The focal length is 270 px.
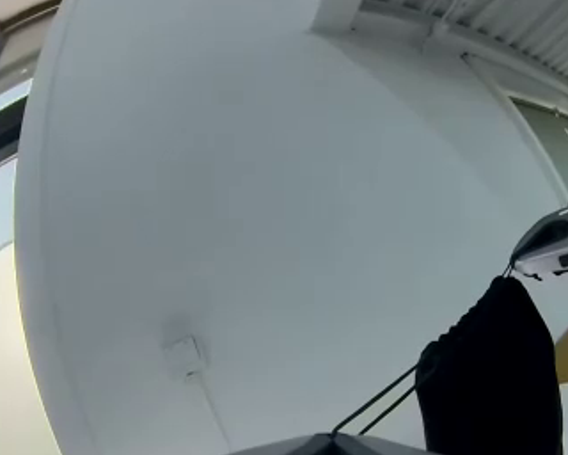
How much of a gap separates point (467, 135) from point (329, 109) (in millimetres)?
665

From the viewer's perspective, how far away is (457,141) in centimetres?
102.4

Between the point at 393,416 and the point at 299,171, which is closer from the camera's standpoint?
the point at 393,416

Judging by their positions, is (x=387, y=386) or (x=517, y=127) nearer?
(x=387, y=386)

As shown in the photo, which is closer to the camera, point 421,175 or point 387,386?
point 387,386

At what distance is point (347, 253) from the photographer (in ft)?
2.33

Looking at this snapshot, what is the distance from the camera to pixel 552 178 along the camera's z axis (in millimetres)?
1119

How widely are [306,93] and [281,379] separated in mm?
930

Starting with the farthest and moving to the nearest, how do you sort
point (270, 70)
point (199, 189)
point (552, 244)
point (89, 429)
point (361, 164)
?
point (270, 70)
point (361, 164)
point (199, 189)
point (89, 429)
point (552, 244)

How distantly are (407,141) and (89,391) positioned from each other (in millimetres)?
1228

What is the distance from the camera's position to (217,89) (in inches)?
35.93

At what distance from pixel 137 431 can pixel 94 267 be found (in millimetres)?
401

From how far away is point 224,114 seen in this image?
2.835ft

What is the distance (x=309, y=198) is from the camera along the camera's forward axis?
2.523 feet

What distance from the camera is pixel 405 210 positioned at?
806 mm

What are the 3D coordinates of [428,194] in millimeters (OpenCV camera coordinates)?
(486, -132, 854)

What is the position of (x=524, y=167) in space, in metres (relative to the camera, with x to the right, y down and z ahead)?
(1.210, -0.393, 1.098)

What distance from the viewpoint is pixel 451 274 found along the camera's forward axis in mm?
732

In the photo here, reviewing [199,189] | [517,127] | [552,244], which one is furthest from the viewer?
[517,127]

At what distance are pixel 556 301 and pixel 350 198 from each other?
1.00m

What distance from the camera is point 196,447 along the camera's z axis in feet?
1.51

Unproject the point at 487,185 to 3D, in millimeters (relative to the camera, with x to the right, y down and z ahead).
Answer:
(824, -220, 950)

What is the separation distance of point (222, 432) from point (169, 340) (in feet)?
0.80
